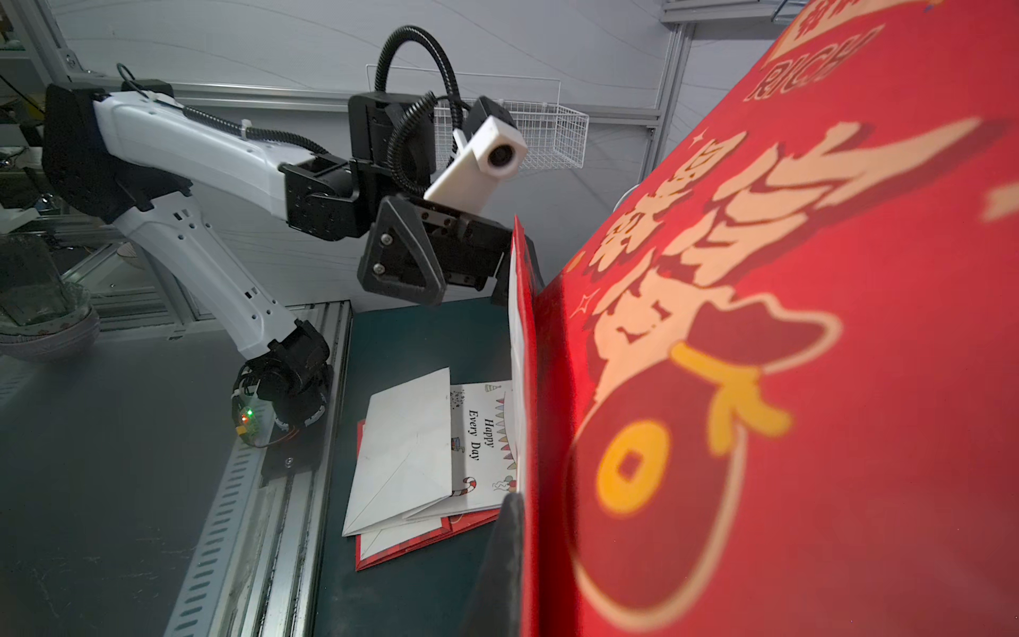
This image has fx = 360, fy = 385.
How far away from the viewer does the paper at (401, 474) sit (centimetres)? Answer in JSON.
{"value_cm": 46.1}

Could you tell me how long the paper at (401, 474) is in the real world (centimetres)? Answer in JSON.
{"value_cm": 19.9}

